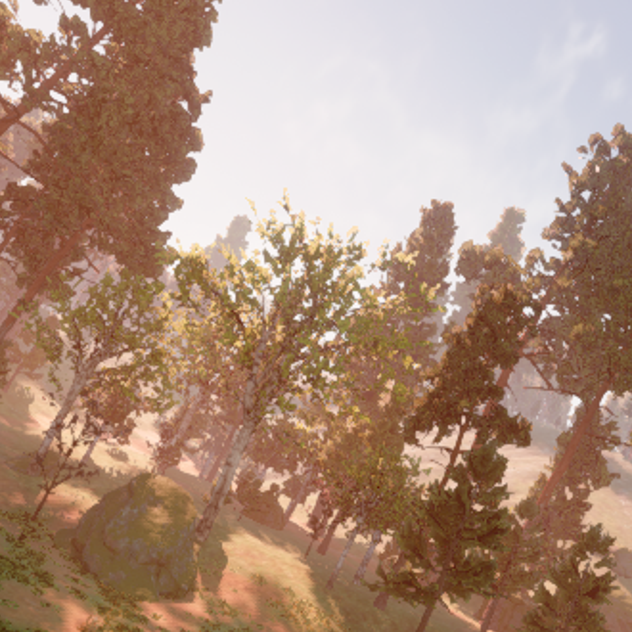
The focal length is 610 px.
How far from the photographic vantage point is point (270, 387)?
1599 inches

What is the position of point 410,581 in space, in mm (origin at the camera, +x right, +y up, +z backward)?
(5139, -14254, -31095)

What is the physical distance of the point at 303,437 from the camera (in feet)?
194

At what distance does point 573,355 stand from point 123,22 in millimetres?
48635

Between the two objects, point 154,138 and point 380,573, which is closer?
point 380,573

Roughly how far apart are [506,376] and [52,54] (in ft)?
147

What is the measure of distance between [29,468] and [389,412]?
1064 inches

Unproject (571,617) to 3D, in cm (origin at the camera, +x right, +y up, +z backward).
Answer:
(1684, -1994, -3630)

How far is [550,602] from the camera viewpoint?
1476 inches

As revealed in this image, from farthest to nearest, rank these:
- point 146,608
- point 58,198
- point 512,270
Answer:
point 512,270 → point 58,198 → point 146,608

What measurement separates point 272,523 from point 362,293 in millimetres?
26823

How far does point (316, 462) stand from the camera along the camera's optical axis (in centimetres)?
5444

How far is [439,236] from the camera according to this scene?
2900 inches

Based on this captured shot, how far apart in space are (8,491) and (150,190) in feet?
74.8

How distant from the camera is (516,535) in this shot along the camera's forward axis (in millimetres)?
44571

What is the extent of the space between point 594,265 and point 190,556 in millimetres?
45615

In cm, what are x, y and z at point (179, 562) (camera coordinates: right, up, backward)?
(-707, -1334, -3341)

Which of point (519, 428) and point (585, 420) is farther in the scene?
point (585, 420)

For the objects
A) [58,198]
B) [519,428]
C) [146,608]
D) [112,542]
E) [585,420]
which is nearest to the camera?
[146,608]

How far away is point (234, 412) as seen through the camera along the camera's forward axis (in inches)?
2710

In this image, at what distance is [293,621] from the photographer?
3399 centimetres

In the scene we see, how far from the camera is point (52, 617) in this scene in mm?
23627

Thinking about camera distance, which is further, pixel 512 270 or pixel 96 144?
pixel 512 270
